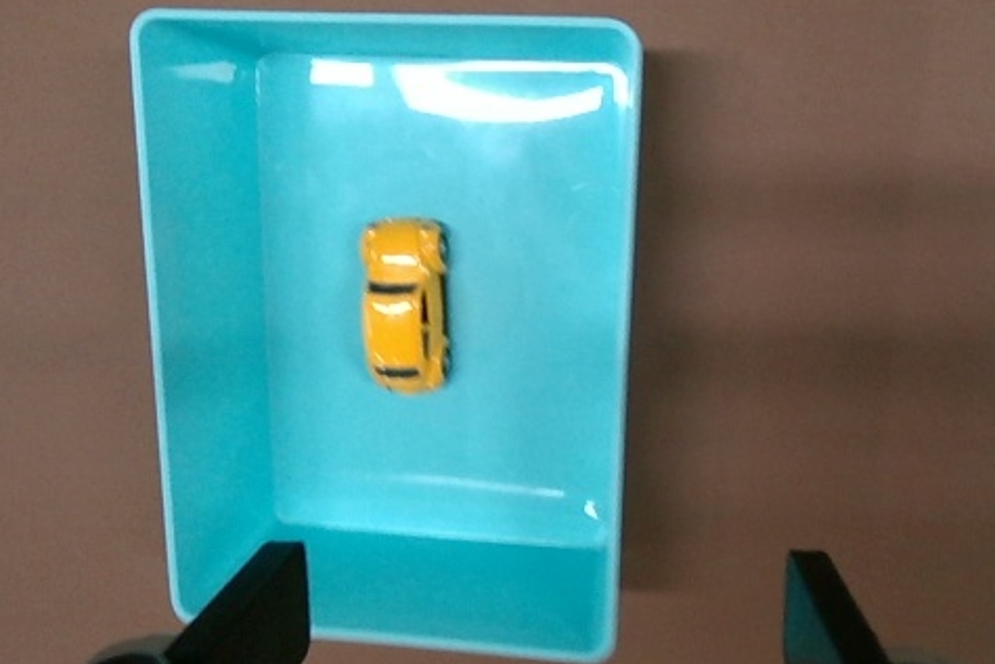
distance from the bin @ x=206, y=302 to the car @ x=403, y=306	107 millimetres
estimated width of the car @ x=403, y=306	47 millimetres
depth of the car @ x=403, y=306	463 millimetres
the car @ x=403, y=306 overall length	101 millimetres
